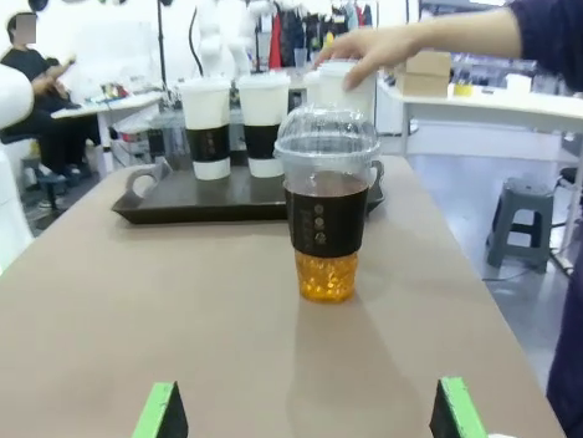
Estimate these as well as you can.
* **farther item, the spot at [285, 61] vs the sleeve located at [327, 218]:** The spot at [285, 61]
